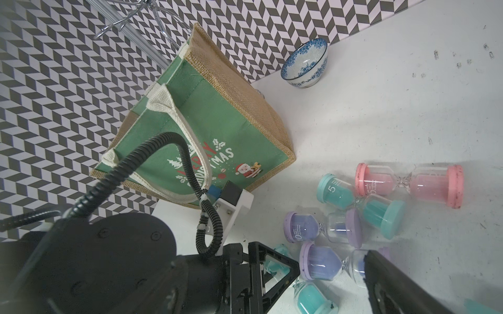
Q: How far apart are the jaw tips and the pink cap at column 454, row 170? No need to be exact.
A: 0.22m.
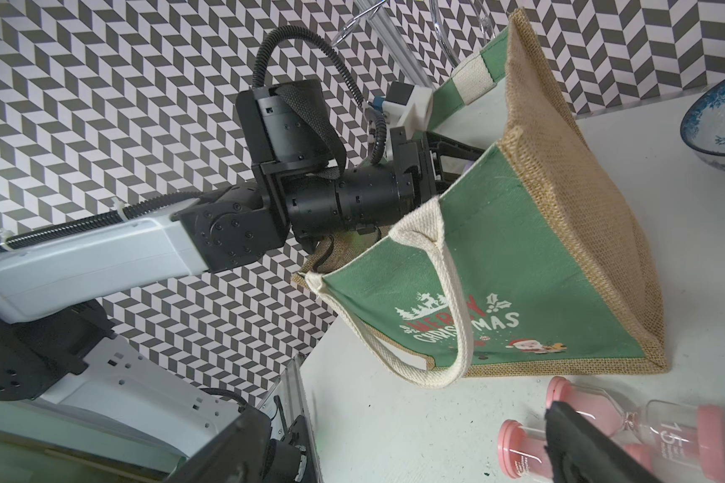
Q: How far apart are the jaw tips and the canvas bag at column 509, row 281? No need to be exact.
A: 0.14m.
